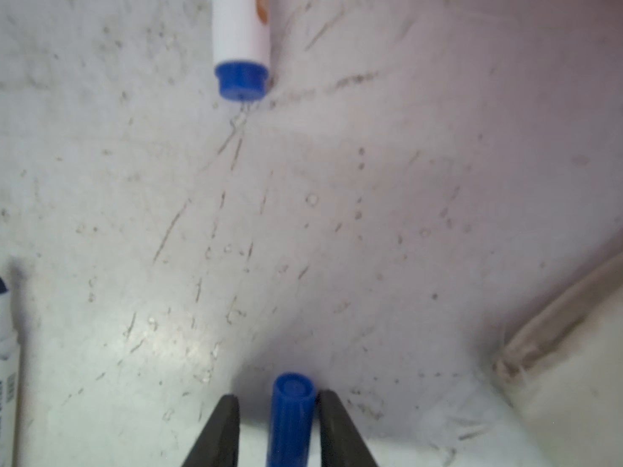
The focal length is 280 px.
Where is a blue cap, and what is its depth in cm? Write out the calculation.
Pixel: (293, 393)
Endpoints: (269, 435), (309, 439)
Size in the image = √((309 - 269)² + (439 - 435)²) = 40 px
True size ≈ 1.2 cm
Depth = focal length · true size / size in the image = 280 · 1.2 / 40 = 8.4 cm
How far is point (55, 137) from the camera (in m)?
0.084
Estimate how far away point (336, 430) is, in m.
0.075
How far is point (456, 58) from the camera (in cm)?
7.4
